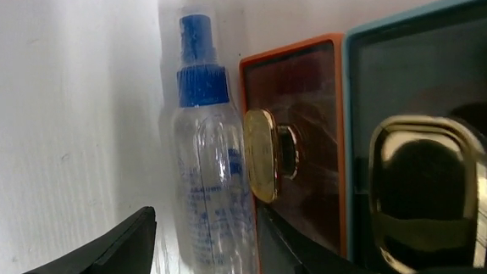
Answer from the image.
Scanning the photo bottom row first and moving up, which gets encountered earlier, the bottle @ 207,124 or the blue cap @ 201,78?
the bottle
If the gripper ignored the item closer to the image's bottom edge, which of the bottle @ 207,124 or the blue cap @ 201,78 would it pick?
the blue cap
